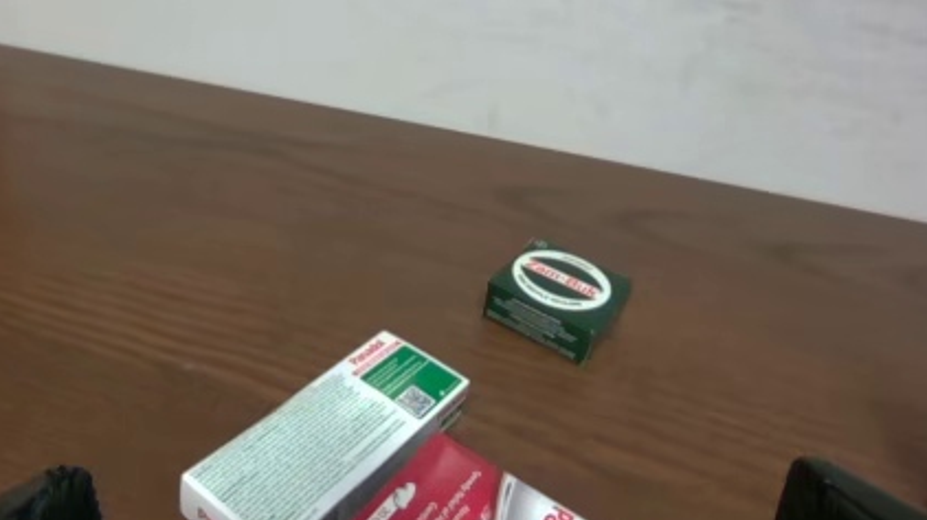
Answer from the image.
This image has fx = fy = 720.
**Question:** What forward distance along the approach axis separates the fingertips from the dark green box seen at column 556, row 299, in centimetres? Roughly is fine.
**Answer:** 26 centimetres

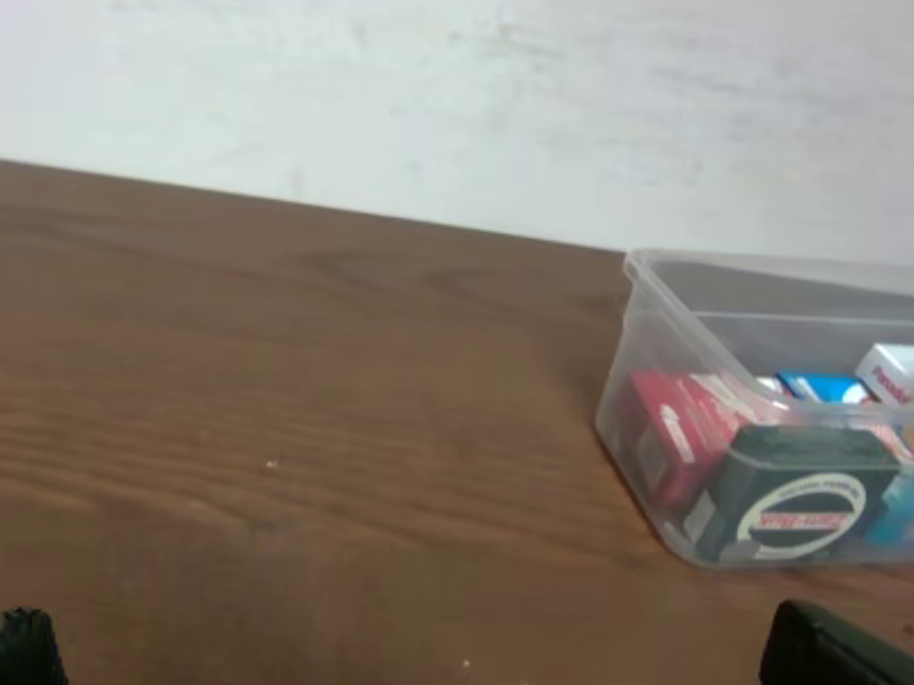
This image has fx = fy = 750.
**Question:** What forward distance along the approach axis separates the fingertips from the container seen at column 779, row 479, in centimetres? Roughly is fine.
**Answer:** 18 centimetres

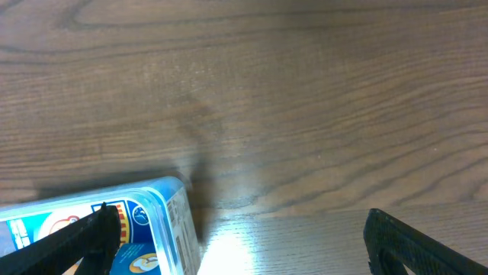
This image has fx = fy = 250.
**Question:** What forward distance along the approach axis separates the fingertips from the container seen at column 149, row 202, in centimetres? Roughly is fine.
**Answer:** 8 centimetres

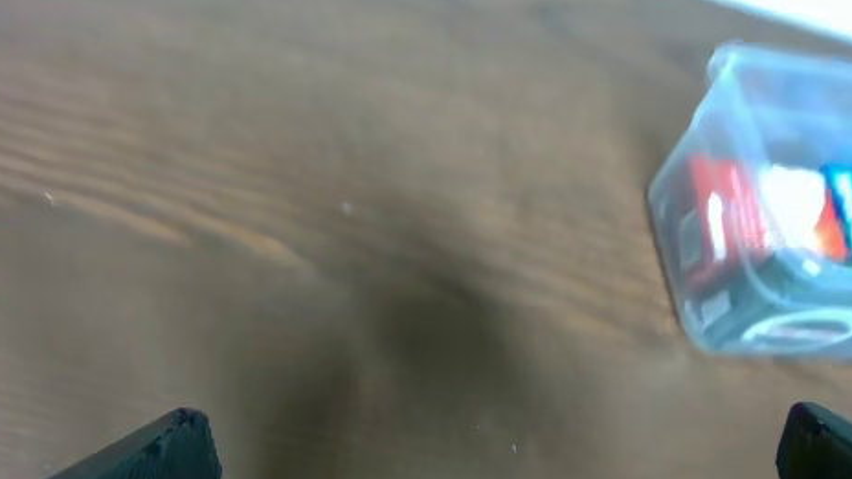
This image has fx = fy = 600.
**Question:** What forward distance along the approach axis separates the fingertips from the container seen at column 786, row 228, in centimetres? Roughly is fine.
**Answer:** 15 centimetres

